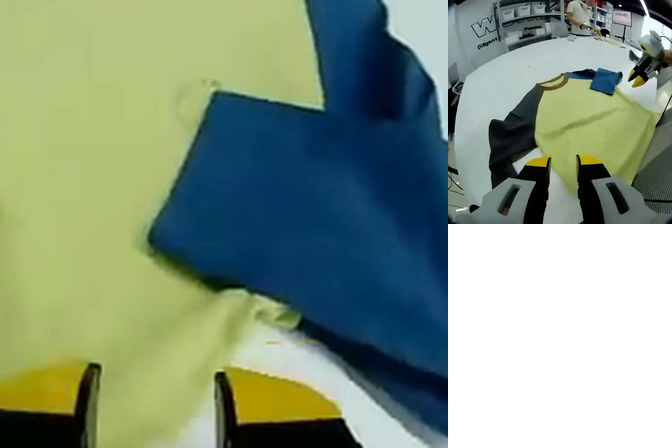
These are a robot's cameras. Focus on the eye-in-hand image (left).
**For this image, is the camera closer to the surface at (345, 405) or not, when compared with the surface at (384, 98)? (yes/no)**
yes

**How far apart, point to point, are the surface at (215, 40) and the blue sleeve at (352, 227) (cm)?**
12.2

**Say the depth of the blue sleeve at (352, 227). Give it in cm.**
19.6

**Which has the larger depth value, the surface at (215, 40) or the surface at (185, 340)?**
surface at (215, 40)

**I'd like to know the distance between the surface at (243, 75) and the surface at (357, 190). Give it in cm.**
8.4

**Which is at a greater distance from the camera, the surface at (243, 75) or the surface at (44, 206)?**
surface at (243, 75)

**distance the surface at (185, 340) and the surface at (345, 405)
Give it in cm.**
7.0

